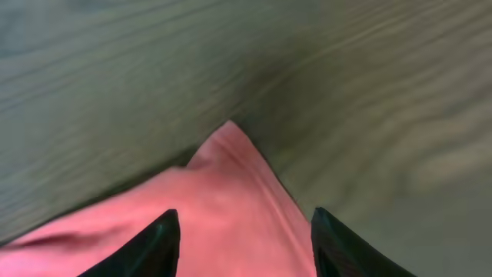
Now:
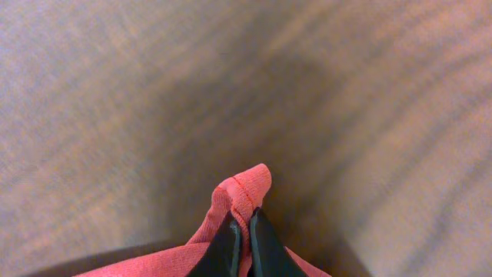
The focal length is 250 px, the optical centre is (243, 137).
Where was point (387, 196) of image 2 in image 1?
[322, 178]
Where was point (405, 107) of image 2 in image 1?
[336, 129]
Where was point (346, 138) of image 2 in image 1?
[302, 145]
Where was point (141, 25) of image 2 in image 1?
[191, 74]
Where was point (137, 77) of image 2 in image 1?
[188, 103]
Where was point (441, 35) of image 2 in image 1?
[359, 91]
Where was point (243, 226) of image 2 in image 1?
on the gripper
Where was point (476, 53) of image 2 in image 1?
[377, 102]
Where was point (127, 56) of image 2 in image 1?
[182, 90]
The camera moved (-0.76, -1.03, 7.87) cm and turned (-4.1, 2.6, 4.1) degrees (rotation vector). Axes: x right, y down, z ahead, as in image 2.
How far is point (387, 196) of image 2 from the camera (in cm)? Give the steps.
Match in image 1: (322, 178)
Lens distortion: small
With the camera's turn undone = (322, 178) rotated by (4.1, -2.6, -4.1) degrees = (311, 154)
Parallax in x = 311 - 387 = -76 px
Pixels from centre = 311 - 243 = 68 px
Depth = (focal length * move right - pixels from centre * move ahead) / parallax = (250 * (-0.76) - 68 * 7.87) / (-76) = (-190 - 535.16) / (-76) = -725.16 / (-76) = 9.5 cm
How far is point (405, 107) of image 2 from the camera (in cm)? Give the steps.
Match in image 1: (336, 129)
Lens distortion: small
With the camera's turn undone = (336, 129) rotated by (4.1, -2.6, -4.1) degrees = (322, 105)
Parallax in x = 322 - 405 = -83 px
Pixels from centre = 322 - 243 = 79 px
Depth = (focal length * move right - pixels from centre * move ahead) / parallax = (250 * (-0.76) - 79 * 7.87) / (-83) = (-190 - 621.73) / (-83) = -811.73 / (-83) = 9.8 cm
